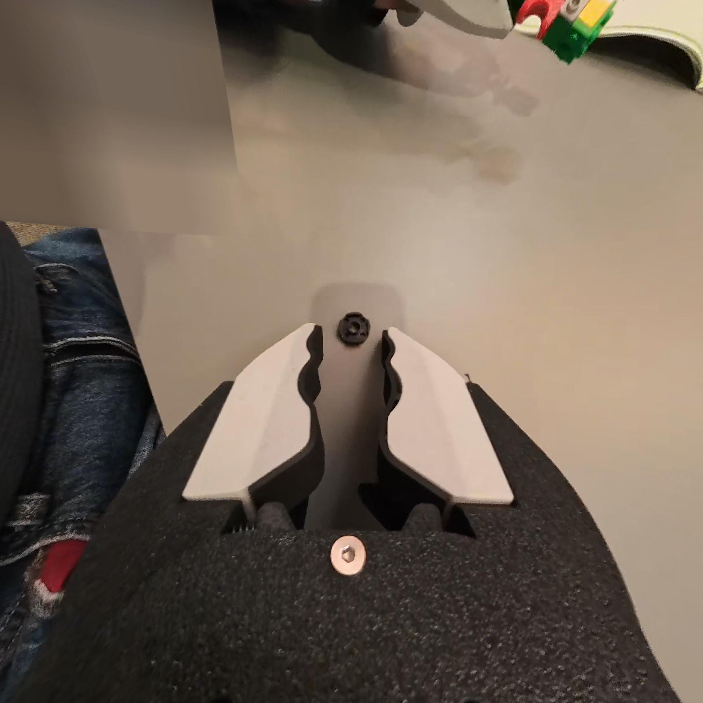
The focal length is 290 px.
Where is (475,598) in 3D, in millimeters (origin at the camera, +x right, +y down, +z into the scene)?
(19, 37, 45)

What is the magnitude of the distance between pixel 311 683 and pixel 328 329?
0.127 metres

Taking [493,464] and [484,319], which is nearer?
[493,464]

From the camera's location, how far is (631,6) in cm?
18.9

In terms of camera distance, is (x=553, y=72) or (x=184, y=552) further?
(x=553, y=72)

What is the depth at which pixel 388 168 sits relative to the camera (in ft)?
0.577

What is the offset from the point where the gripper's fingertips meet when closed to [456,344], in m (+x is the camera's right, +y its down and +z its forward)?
(0.053, 0.006, 0.007)

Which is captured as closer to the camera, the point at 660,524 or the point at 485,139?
the point at 660,524

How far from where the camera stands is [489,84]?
191 millimetres

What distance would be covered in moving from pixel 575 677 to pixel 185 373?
159mm

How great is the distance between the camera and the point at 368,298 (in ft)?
0.512

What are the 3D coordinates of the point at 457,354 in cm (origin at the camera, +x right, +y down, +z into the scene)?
(5.3, 0.2, 14.9)

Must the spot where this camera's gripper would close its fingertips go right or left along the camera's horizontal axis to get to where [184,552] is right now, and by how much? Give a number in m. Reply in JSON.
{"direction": "left", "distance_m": 0.030}

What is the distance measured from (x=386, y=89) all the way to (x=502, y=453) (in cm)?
22.8

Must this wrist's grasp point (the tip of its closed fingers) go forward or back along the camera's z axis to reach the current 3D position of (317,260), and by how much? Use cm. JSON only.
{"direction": "forward", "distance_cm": 1.9}

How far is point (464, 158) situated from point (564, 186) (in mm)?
60

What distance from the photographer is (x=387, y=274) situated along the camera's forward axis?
0.160m

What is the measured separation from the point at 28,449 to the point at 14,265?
0.360 feet

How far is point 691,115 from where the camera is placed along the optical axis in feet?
0.601

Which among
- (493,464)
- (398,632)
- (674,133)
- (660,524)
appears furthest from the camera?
(674,133)

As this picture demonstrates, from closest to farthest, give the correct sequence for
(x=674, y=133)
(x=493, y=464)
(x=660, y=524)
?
(x=493, y=464) < (x=660, y=524) < (x=674, y=133)

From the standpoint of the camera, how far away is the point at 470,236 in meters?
0.165

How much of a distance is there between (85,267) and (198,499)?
0.261 meters

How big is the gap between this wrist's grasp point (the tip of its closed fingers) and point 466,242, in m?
0.084

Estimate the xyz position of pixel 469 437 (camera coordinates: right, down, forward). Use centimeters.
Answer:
(3.0, 2.2, 7.5)

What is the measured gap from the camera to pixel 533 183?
17.2 centimetres

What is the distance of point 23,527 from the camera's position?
13.9 cm
